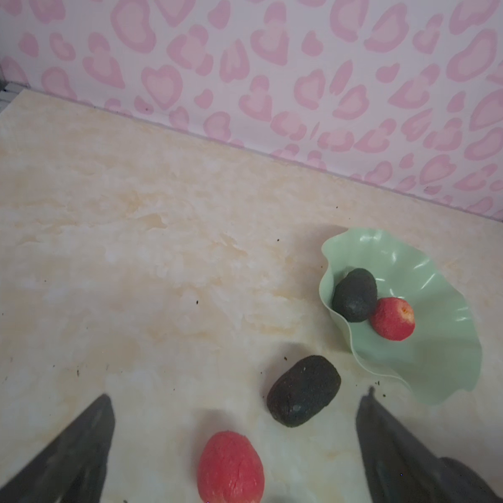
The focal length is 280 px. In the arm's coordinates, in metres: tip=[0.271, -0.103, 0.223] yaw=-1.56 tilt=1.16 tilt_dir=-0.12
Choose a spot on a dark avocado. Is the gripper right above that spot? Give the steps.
Dark avocado: at (303, 392)
Going straight down, the gripper lands at: (163, 463)
Error right in the image ≈ 0.126 m
Error up in the image ≈ 0.054 m
Image right, in the arm's axes = (cos(yaw), sin(yaw)) = (cos(-1.56), sin(-1.56)) = (0.011, -1.000)
Image up, in the arm's axes = (-sin(yaw), cos(yaw)) = (1.000, 0.011)
Move = error right * image right + error up * image up = 0.126 * (0.011, -1.000) + 0.054 * (1.000, 0.011) = (0.055, -0.125) m
New position = tip + move = (0.271, -0.103) + (0.055, -0.125) = (0.326, -0.228) m
Distance to move = sqrt(0.055^2 + (-0.125)^2) = 0.137 m
Lined up (within 0.02 m)? 0.137 >= 0.02, so no
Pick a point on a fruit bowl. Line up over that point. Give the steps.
Fruit bowl: at (434, 360)
Going straight down, the gripper lands at: (163, 463)
Error right in the image ≈ 0.329 m
Error up in the image ≈ 0.104 m
Image right, in the arm's axes = (cos(yaw), sin(yaw)) = (cos(-1.56), sin(-1.56)) = (0.011, -1.000)
Image up, in the arm's axes = (-sin(yaw), cos(yaw)) = (1.000, 0.011)
Move = error right * image right + error up * image up = 0.329 * (0.011, -1.000) + 0.104 * (1.000, 0.011) = (0.108, -0.328) m
New position = tip + move = (0.271, -0.103) + (0.108, -0.328) = (0.379, -0.431) m
Distance to move = sqrt(0.108^2 + (-0.328)^2) = 0.345 m
Lined up before moving (within 0.02 m)? 0.345 >= 0.02, so no
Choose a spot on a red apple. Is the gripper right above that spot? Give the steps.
Red apple: at (392, 323)
Going straight down, the gripper lands at: (163, 463)
Error right in the image ≈ 0.270 m
Error up in the image ≈ 0.140 m
Image right, in the arm's axes = (cos(yaw), sin(yaw)) = (cos(-1.56), sin(-1.56)) = (0.011, -1.000)
Image up, in the arm's axes = (-sin(yaw), cos(yaw)) = (1.000, 0.011)
Move = error right * image right + error up * image up = 0.270 * (0.011, -1.000) + 0.140 * (1.000, 0.011) = (0.143, -0.268) m
New position = tip + move = (0.271, -0.103) + (0.143, -0.268) = (0.414, -0.371) m
Distance to move = sqrt(0.143^2 + (-0.268)^2) = 0.304 m
Lined up (within 0.02 m)? 0.304 >= 0.02, so no
